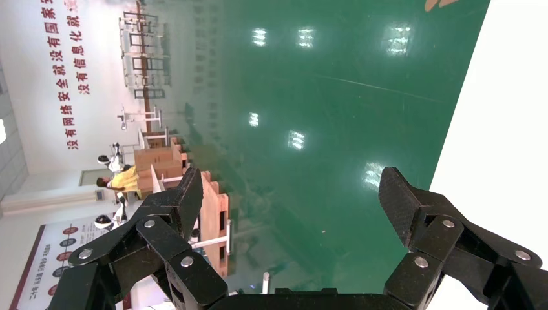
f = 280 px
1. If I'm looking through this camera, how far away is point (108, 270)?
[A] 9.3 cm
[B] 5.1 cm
[A] 9.3 cm
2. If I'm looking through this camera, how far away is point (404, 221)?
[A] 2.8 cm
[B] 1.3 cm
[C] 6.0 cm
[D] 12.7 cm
[D] 12.7 cm
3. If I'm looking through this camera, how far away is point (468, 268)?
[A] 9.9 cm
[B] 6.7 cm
[A] 9.9 cm
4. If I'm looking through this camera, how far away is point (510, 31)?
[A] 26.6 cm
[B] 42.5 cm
[A] 26.6 cm
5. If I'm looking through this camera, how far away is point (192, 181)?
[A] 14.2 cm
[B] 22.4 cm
[A] 14.2 cm
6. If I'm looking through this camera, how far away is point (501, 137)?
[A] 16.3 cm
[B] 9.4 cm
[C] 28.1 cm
[C] 28.1 cm
